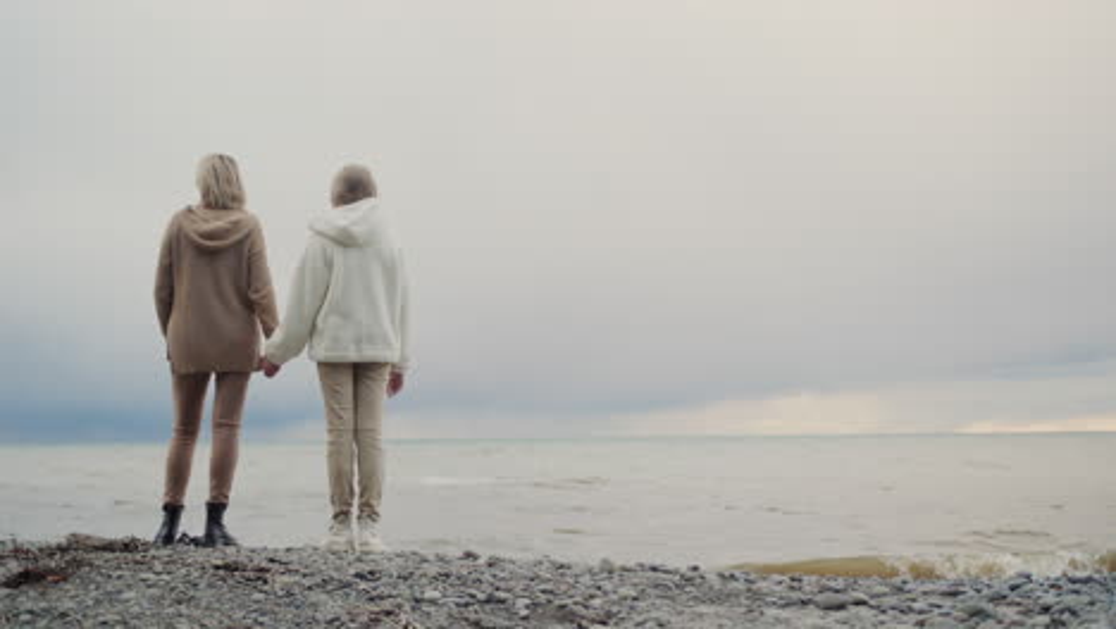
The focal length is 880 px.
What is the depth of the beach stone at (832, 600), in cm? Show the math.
Edge pixels: (815, 601), (853, 601)
Physical span ≈ 22.3 cm
Apparent span = 853 − 815 = 38 px
Distance = focal length × physical span / apparent span = 880 × 22.3 / 38 = 516.4 cm
